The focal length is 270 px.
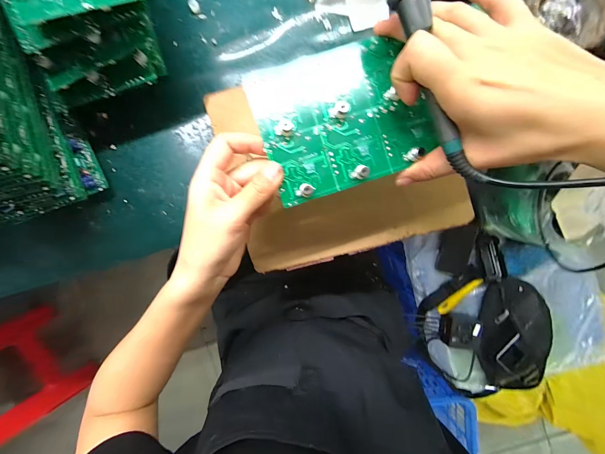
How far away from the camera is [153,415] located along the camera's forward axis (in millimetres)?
300

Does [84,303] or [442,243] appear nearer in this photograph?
[442,243]

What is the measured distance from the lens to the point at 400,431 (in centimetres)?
22.5

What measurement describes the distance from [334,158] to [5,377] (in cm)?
171.6

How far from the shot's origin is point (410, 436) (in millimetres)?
219

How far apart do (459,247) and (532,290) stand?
0.219 meters

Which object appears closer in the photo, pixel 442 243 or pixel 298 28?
pixel 298 28

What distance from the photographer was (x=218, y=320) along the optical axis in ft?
1.773

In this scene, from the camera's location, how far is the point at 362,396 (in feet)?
0.866

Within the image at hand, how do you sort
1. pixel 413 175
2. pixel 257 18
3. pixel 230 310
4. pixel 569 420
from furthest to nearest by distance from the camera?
pixel 569 420 → pixel 230 310 → pixel 257 18 → pixel 413 175

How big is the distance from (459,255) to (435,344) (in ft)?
0.849

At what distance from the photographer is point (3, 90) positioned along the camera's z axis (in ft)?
0.732

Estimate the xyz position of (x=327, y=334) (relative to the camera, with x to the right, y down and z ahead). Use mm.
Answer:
(34, 148, 368)

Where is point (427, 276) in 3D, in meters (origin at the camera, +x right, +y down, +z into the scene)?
(0.325, 0.127, 0.693)

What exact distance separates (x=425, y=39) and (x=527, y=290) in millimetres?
777

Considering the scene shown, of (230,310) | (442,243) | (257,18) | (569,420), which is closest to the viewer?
(257,18)

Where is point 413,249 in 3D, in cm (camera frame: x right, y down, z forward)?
(28.7, 5.9, 69.4)

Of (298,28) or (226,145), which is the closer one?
(226,145)

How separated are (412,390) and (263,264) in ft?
0.646

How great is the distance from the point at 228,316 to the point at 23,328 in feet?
3.029

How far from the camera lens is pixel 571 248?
2.092 feet

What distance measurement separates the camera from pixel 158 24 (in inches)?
12.41

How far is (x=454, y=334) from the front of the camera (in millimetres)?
651
